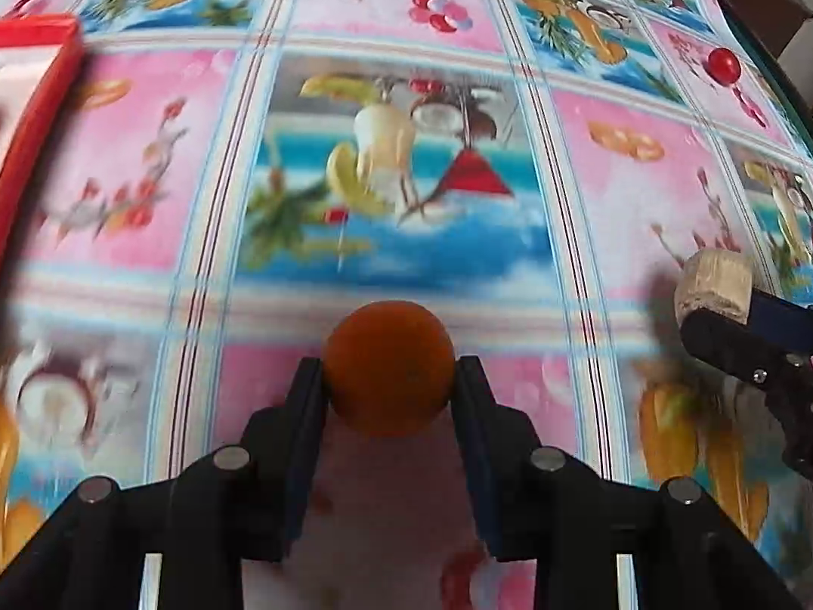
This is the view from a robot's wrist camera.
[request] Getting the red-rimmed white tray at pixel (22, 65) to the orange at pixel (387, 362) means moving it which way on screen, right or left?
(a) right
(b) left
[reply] (a) right
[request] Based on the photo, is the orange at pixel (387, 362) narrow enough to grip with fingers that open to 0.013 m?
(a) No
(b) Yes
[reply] (a) No
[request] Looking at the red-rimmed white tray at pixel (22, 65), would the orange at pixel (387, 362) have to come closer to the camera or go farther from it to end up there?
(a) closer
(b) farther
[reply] (b) farther
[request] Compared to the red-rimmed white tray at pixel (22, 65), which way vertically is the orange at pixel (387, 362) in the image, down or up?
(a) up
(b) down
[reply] (b) down
